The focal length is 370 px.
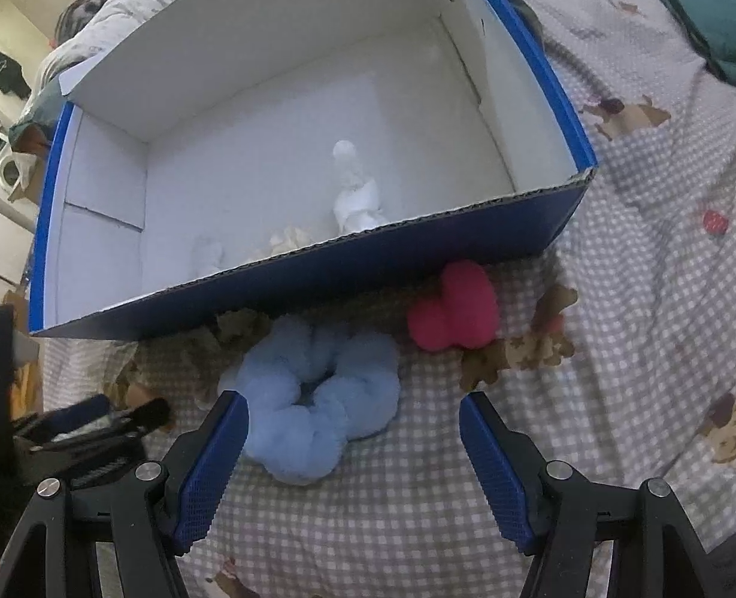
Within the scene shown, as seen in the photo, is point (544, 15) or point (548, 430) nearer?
point (548, 430)

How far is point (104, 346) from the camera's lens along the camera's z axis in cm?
28.9

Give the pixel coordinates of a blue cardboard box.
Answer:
(300,278)

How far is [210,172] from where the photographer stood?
29.3 cm

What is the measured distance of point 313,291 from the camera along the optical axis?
0.194 meters

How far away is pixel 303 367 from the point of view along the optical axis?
0.186 meters

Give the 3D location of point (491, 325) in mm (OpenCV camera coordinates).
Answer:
(59, 12, 169)

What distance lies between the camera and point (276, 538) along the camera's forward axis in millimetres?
161

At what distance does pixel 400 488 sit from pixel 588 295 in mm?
134

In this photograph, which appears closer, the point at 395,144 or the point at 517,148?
the point at 517,148

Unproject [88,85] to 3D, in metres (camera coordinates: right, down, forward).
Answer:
(-0.252, -0.196, 0.220)

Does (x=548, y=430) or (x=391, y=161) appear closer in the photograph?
(x=548, y=430)

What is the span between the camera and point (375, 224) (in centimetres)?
21.5

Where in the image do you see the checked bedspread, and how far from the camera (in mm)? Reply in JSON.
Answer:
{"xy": [659, 307], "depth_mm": 146}

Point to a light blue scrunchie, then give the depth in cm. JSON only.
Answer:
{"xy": [318, 403], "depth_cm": 17.7}

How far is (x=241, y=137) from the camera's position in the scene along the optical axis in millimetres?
287

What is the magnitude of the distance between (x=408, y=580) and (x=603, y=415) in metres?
0.115

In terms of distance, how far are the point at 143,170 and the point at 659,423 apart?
1.545ft

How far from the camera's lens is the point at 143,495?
6.1 cm

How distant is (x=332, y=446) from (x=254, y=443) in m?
0.036
